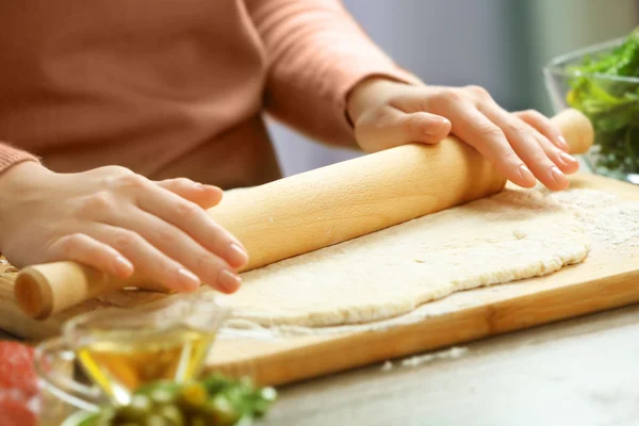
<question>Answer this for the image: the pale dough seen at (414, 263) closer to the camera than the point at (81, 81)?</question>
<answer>Yes</answer>
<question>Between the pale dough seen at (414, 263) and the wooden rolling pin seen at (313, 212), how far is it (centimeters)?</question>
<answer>7.9 centimeters</answer>
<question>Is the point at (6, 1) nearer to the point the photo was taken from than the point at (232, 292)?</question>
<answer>No</answer>
